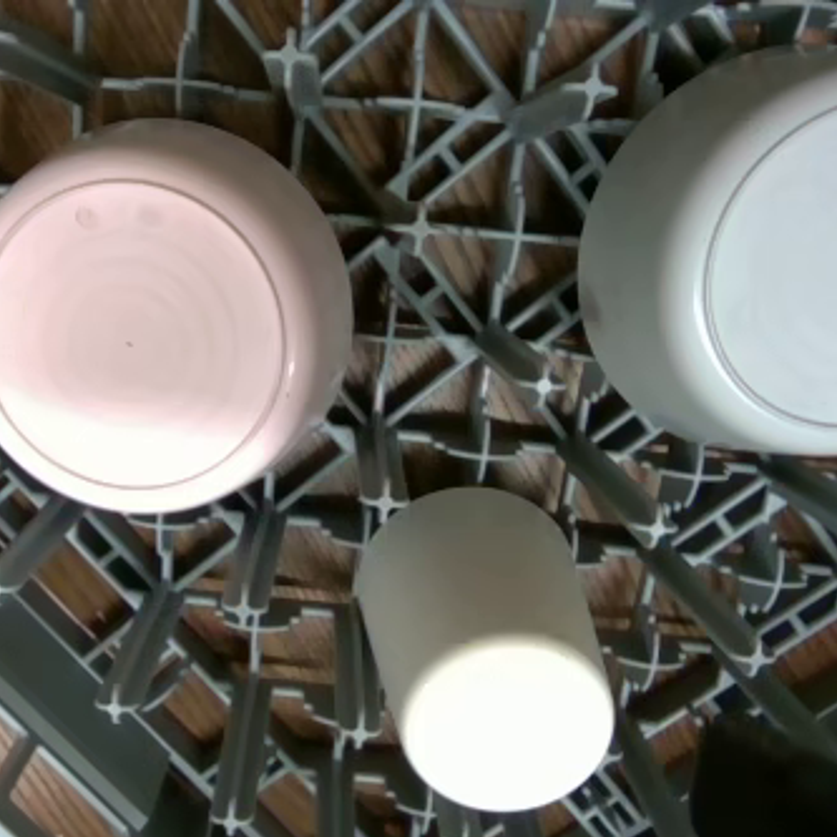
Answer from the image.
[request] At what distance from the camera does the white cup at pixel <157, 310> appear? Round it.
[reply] 0.21 metres
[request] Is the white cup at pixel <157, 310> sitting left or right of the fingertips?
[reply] left
